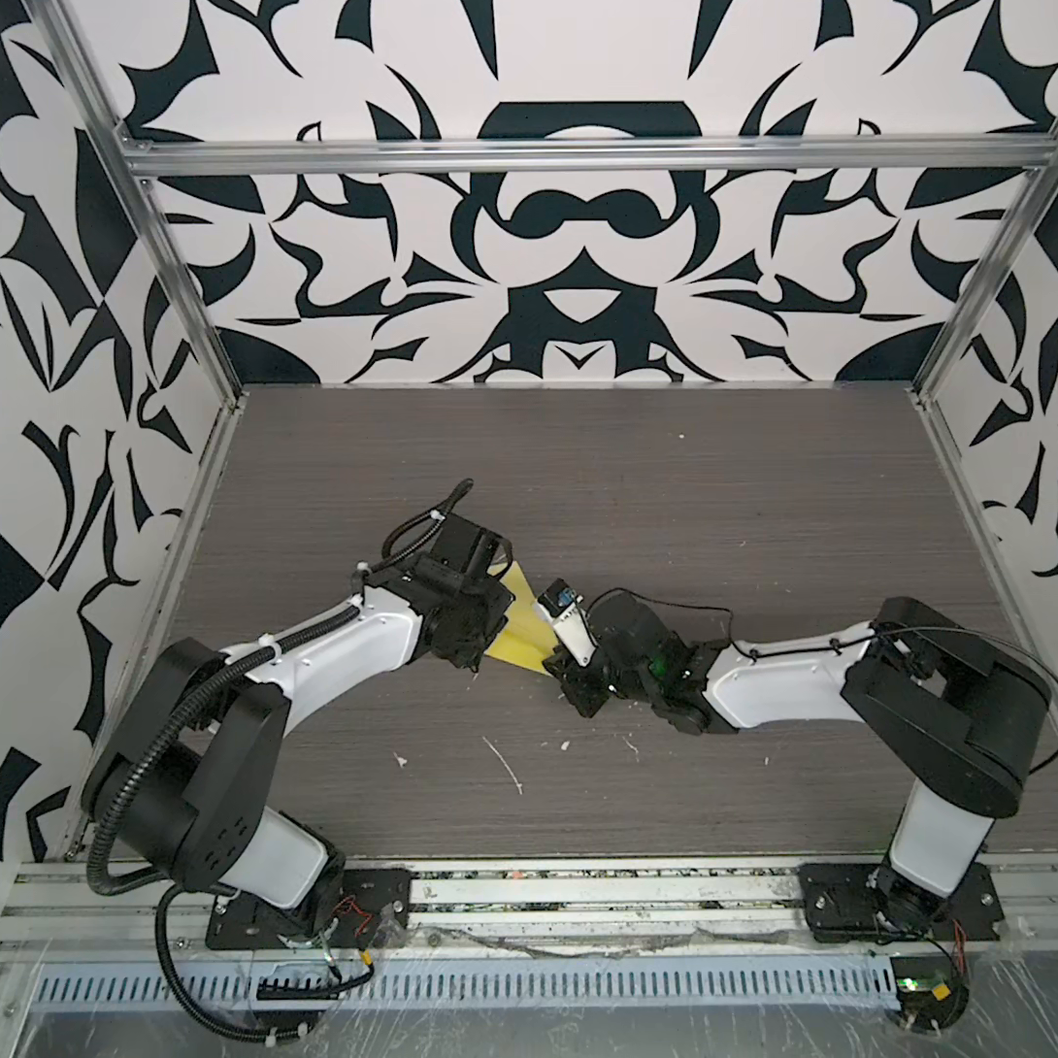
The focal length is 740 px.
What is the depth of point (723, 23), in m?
0.854
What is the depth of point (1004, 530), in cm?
109.0
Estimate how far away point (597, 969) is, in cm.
72.5
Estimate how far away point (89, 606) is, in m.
0.912
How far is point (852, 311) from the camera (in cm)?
119.3
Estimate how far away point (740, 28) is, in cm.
85.6
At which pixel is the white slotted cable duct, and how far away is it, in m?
(770, 982), 0.717 m
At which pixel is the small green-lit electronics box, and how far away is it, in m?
(925, 986), 0.726 m
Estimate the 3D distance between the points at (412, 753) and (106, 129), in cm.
85.6
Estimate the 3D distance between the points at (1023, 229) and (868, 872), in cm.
86.4
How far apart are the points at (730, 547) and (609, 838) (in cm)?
42.5
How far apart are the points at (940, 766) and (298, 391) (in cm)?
111.5
